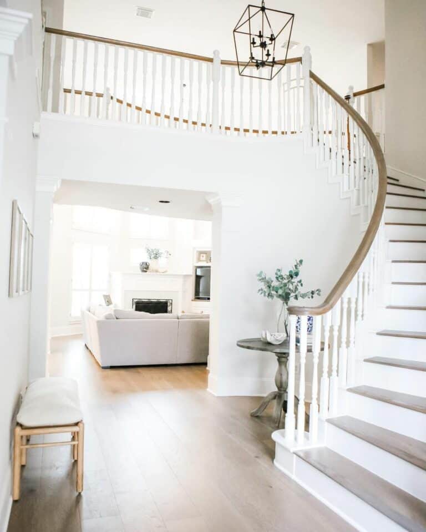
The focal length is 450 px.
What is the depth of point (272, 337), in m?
4.238
